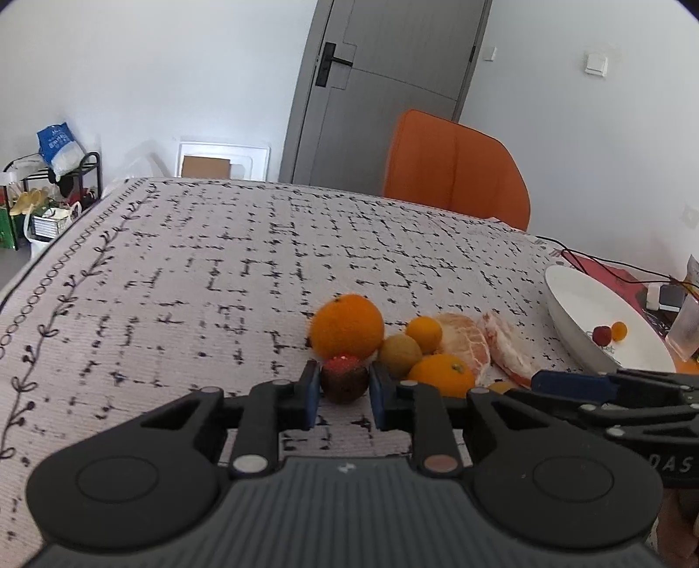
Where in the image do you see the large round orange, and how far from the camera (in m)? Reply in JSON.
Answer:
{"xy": [347, 326], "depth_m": 0.171}

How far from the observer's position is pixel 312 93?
1.340 metres

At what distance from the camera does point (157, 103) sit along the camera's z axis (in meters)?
1.183

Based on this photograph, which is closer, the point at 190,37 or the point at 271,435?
the point at 271,435

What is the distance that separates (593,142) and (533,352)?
1033 millimetres

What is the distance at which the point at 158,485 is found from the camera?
0.151ft

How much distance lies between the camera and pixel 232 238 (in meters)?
0.274

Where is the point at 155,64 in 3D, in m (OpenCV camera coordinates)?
(-0.910, -1.083, 1.062)

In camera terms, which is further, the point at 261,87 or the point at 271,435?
the point at 261,87

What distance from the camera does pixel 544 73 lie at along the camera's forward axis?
36.30 inches

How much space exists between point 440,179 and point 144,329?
0.730 m

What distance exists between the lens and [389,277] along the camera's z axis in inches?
10.83

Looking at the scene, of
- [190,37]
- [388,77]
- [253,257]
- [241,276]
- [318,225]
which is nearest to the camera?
[241,276]

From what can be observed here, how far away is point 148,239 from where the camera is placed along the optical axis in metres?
0.246

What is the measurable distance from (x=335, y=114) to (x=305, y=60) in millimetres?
321

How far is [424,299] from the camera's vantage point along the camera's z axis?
26.2 centimetres

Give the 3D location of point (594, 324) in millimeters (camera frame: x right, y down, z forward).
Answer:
(295, 39, 302)

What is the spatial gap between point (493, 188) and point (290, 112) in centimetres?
106.1
